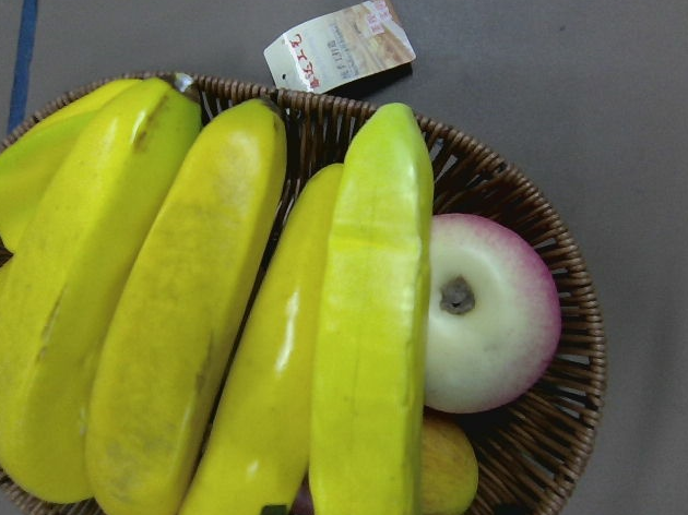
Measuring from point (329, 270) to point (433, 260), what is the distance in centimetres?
4.9

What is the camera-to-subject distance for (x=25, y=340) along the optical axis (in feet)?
0.551

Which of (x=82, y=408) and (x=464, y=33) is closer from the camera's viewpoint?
(x=82, y=408)

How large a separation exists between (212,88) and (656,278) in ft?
0.766

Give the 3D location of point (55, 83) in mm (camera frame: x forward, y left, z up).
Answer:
(283, 163, 98)

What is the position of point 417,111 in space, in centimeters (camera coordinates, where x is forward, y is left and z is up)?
(26.2, -3.8, 7.6)

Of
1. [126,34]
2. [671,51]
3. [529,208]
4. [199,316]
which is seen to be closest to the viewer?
[199,316]

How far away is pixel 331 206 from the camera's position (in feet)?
0.608

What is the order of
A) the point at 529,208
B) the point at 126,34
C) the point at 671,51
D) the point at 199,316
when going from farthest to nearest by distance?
the point at 126,34, the point at 671,51, the point at 529,208, the point at 199,316

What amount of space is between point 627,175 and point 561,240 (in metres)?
0.071

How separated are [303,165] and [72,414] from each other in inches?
5.76

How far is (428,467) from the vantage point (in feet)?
0.679

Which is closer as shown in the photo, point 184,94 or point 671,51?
point 184,94

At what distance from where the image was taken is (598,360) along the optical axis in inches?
8.38

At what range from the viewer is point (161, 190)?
173 millimetres

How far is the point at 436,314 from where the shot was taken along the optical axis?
0.598ft

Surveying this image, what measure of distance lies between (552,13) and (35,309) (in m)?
0.266

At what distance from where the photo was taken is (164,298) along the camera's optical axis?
0.165 meters

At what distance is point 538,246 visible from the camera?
228 mm

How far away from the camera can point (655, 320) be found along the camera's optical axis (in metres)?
0.252

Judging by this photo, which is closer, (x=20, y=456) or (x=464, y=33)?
(x=20, y=456)

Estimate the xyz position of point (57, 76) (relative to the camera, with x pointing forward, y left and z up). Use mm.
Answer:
(282, 161, 102)

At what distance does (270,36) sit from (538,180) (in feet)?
0.525
